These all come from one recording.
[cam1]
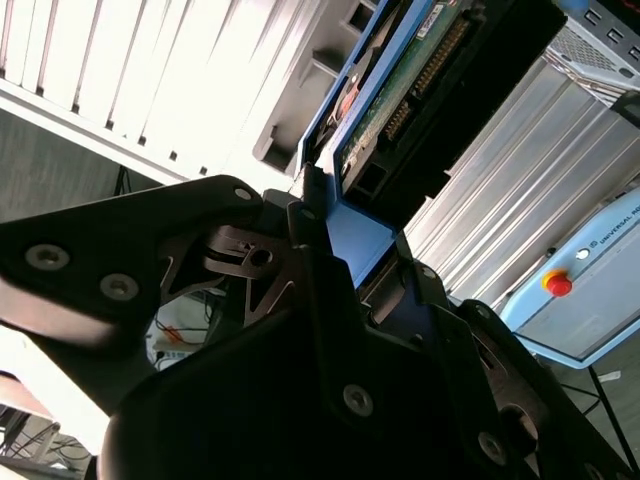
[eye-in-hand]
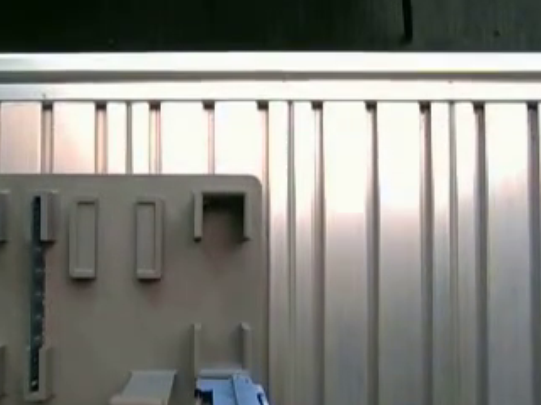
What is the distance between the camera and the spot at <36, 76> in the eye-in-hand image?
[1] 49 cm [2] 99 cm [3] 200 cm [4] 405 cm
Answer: 1
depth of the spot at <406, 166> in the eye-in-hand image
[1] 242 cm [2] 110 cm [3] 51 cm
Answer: 3
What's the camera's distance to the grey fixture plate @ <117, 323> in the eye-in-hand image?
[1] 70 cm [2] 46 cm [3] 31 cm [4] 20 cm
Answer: 2
